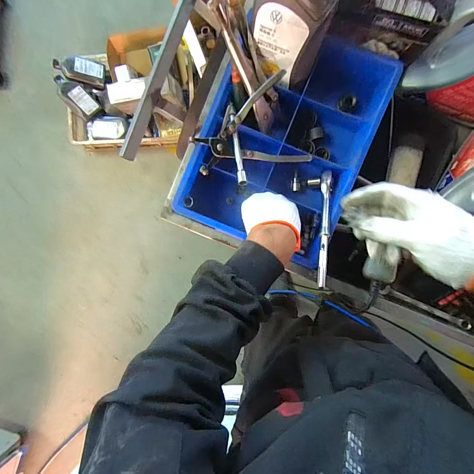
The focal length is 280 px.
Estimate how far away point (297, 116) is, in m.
0.454
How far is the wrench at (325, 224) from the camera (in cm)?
46.5
